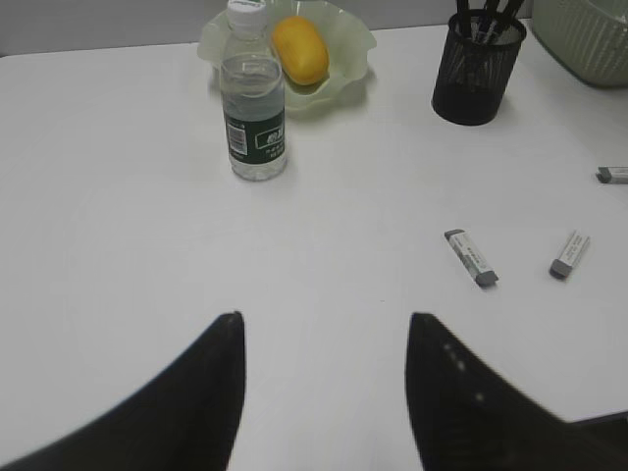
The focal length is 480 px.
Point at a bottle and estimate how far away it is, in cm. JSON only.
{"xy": [251, 76], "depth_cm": 40.8}
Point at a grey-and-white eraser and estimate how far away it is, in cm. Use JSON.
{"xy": [458, 239], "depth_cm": 43.5}
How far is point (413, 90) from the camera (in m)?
0.60
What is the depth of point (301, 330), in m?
0.38
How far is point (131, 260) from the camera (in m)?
0.42
